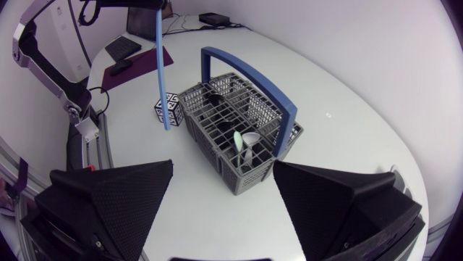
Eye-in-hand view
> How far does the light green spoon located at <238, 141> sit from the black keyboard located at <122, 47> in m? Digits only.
0.991
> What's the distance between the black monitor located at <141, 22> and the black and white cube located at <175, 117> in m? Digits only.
0.930
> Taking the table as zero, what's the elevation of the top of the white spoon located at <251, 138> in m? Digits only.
0.144
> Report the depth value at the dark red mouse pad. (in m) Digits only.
0.676
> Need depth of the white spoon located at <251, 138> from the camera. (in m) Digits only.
0.246
